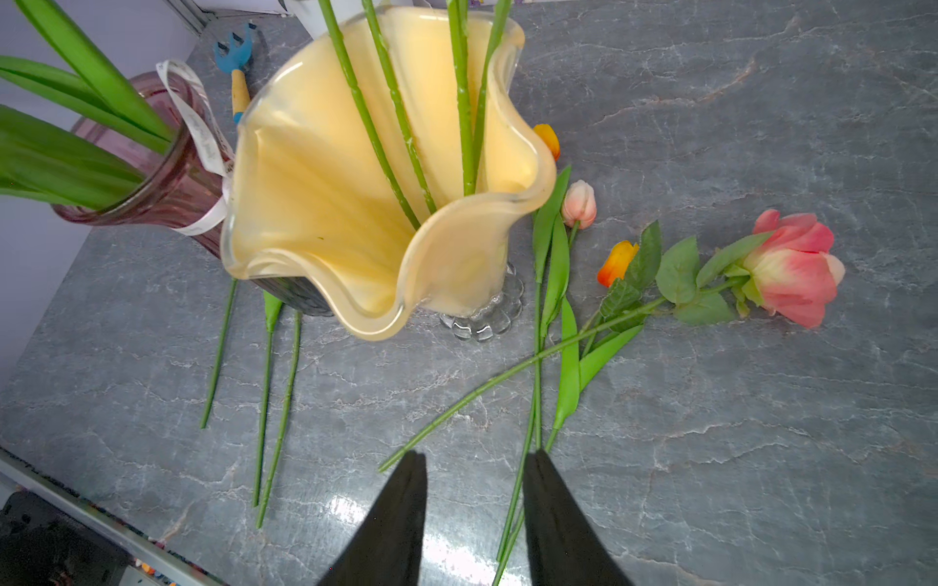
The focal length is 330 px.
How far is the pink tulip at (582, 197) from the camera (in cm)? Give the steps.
Actual span ≈ 3.8 cm
Edges: (576, 221), (586, 183)
Apparent span = √((586 − 576)² + (221 − 183)²) = 39 px
Depth = focal length × actual span / apparent span = 330 × 3.8 / 39 = 32.2 cm
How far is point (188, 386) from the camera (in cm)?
38.9
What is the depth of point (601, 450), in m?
0.279
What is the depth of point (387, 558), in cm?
5.9
